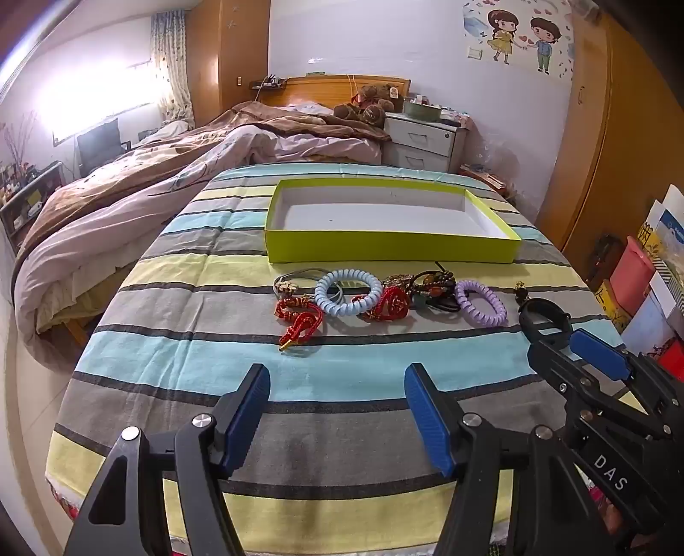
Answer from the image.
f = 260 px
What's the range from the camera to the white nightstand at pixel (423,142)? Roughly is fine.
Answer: Depth: 114 cm.
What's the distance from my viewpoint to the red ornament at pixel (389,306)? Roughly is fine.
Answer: 19 cm, roughly.
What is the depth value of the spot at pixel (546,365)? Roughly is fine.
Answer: Its depth is about 11 cm.
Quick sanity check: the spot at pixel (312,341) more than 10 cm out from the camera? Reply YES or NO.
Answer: YES
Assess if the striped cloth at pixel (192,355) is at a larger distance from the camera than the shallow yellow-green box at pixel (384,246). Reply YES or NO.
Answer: NO
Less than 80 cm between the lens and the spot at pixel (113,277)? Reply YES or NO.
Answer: YES
